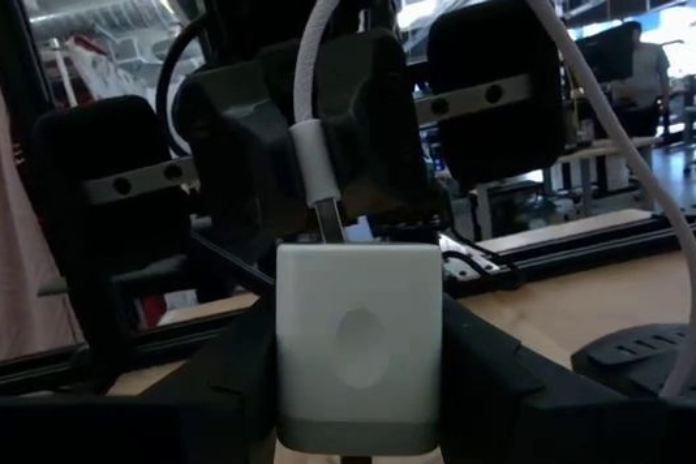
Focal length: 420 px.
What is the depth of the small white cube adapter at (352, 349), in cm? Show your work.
Actual size ≈ 3.0 cm
Edge pixels: (278, 349), (439, 349)
Size in pixels = 439 − 278 = 161 px
Depth = focal length × actual size ÷ size in pixels = 420 × 3.0 ÷ 161 = 7.8 cm
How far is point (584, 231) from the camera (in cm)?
55.2
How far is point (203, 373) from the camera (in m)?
0.064
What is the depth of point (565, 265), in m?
0.480
